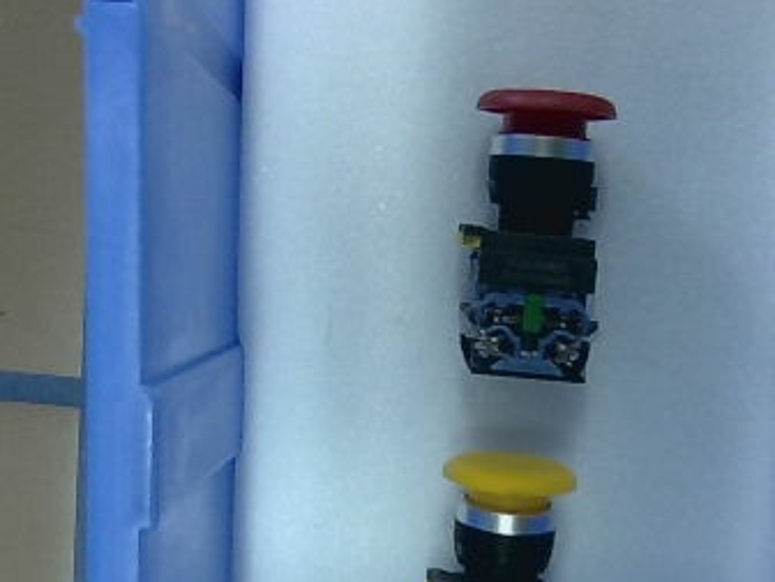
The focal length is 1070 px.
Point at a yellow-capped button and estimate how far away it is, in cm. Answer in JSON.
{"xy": [501, 479], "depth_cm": 29.4}
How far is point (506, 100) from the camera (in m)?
0.281
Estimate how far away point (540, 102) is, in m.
0.277
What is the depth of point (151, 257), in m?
0.223
